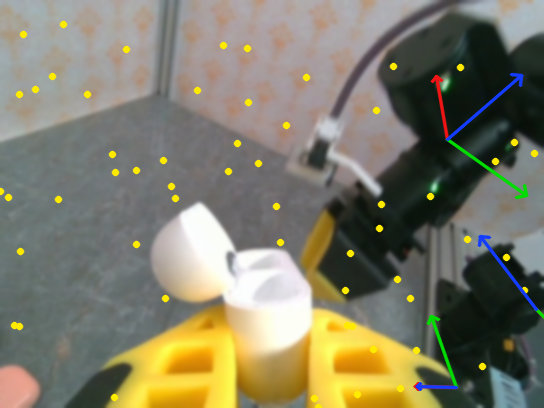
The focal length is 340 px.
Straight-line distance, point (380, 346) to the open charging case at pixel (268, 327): 0.023 m.
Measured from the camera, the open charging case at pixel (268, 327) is 0.071 m away.
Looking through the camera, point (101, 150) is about 0.586 m away.
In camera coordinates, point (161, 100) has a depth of 0.800 m.
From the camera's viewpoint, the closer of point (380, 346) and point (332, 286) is point (380, 346).
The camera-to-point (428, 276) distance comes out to 0.574 m.
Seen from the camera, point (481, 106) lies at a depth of 0.225 m.
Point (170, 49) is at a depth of 0.793 m.
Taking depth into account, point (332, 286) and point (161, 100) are 0.695 m apart.
